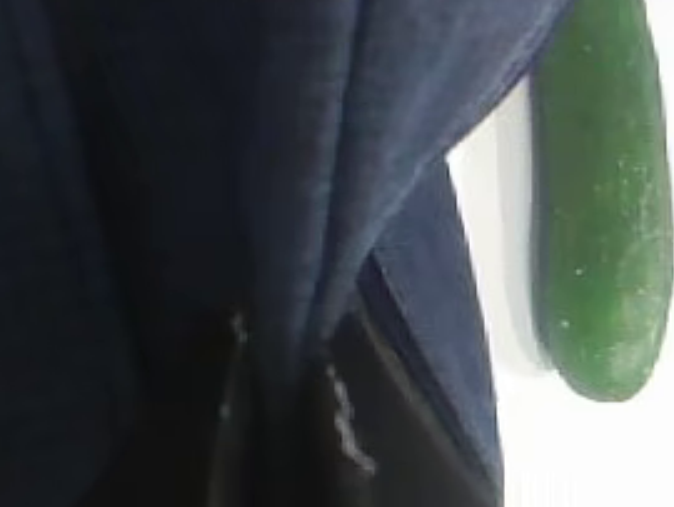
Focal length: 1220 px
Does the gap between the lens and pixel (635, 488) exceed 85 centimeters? nope
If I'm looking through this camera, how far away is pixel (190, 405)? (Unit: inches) 3.9 inches
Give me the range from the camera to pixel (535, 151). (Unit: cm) 41.2 centimeters
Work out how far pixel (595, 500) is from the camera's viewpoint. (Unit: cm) 45.2 centimeters
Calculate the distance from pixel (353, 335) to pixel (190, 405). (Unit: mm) 17 millimeters
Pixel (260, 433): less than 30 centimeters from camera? yep
